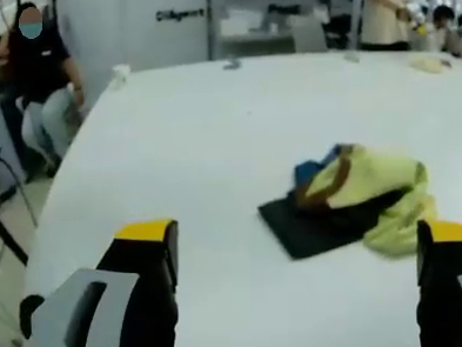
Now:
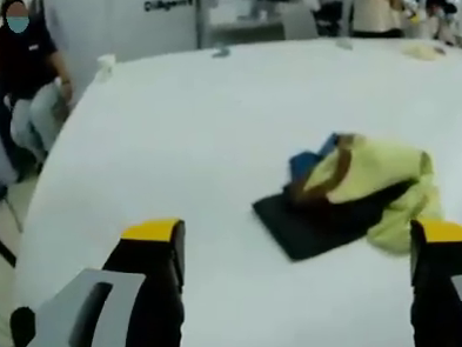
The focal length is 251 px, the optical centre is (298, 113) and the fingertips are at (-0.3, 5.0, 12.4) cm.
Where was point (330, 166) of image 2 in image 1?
[331, 174]
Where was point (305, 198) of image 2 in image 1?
[307, 203]
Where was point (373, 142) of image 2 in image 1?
[371, 153]
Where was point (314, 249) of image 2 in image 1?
[314, 250]
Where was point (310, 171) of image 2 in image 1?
[312, 178]
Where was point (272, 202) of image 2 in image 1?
[276, 206]
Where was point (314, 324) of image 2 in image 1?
[311, 318]
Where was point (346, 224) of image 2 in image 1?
[345, 227]
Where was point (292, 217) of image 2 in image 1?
[295, 220]
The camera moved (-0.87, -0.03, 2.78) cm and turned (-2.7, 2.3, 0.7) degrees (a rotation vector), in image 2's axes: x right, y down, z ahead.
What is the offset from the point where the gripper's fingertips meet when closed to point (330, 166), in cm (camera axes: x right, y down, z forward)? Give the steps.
In image 1: (331, 174)
Lens distortion: small
Corrected for the turn = (331, 174) rotated by (2.7, -2.3, -0.7) degrees = (321, 161)
Parallax in x = 321 - 330 = -9 px, too small to triangulate
Estimated depth ≈ 33.4 cm
Right of the camera ≈ 4.5 cm
Down from the camera ≈ 7.2 cm
Offset = (right, down, depth) - fingertips = (4.5, 7.2, 33.4) - (-0.3, 5.0, 12.4) = (4.8, 2.2, 21.0) cm
Between the fingers? no
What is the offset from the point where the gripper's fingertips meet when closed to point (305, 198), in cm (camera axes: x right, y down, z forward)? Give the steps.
In image 1: (307, 203)
Lens distortion: small
Corrected for the turn = (307, 203) rotated by (2.7, -2.3, -0.7) degrees = (298, 190)
Parallax in y = 190 - 198 = -8 px, too small to triangulate
Estimated depth ≈ 31.1 cm
Right of the camera ≈ 1.0 cm
Down from the camera ≈ 11.0 cm
Offset = (right, down, depth) - fingertips = (1.0, 11.0, 31.1) - (-0.3, 5.0, 12.4) = (1.3, 6.0, 18.7) cm
Between the fingers? no
